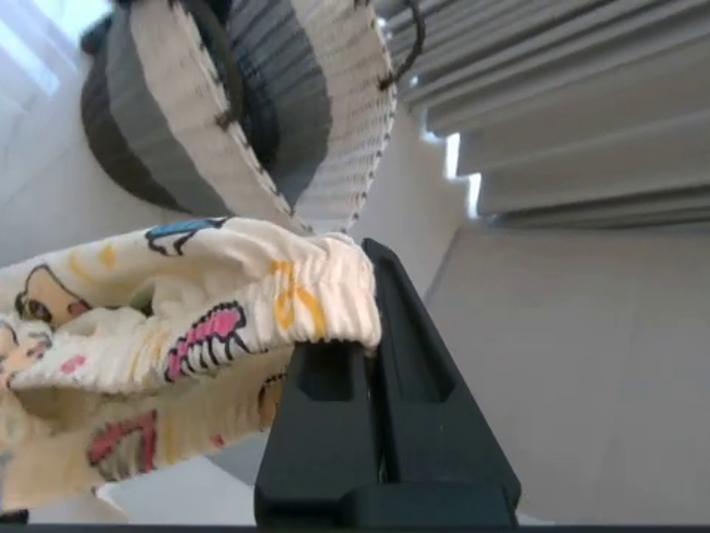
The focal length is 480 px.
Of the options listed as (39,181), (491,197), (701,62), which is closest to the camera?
(39,181)

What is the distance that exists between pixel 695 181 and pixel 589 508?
2.634ft

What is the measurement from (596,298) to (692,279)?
198 millimetres

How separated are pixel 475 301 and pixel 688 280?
0.495 meters

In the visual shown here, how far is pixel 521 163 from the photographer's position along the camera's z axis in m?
1.409

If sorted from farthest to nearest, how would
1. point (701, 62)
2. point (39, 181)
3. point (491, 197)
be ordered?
point (491, 197)
point (701, 62)
point (39, 181)

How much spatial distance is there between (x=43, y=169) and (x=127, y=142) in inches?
6.83

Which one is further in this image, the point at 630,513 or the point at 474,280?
the point at 474,280

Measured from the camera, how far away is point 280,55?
2.774 ft

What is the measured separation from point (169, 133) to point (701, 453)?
1.082 m

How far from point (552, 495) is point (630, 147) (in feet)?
2.828

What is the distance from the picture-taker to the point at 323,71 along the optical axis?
0.826 meters

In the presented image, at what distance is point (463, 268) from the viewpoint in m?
1.501

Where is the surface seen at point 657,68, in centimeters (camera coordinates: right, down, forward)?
(67.6, -44.3, 111.6)

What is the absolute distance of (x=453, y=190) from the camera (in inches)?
61.83

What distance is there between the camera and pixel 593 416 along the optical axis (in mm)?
1056

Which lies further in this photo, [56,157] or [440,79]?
[440,79]

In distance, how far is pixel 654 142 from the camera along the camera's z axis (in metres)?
1.225

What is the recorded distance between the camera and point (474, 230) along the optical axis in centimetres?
158.7

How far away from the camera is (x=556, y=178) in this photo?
55.26 inches

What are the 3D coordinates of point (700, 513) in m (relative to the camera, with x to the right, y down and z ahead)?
(0.601, 0.431, 0.874)

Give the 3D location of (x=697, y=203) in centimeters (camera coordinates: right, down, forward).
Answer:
(84.2, -15.5, 123.7)

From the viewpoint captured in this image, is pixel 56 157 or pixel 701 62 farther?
pixel 701 62
